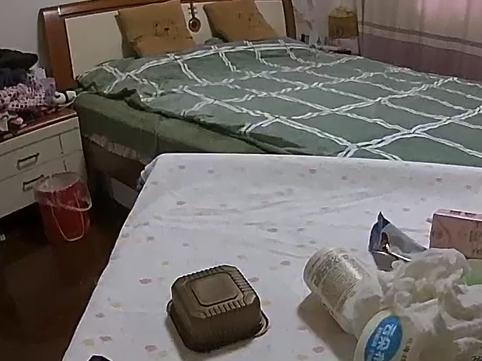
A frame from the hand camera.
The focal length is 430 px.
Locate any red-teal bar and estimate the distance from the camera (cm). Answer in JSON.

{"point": null, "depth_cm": null}

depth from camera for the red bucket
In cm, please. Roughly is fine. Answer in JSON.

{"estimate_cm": 171}

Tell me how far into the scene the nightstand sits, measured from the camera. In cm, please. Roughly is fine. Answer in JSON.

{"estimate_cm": 166}

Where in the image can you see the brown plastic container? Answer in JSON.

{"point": [217, 310]}

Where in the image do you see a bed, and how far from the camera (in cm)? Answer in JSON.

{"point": [315, 98], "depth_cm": 171}

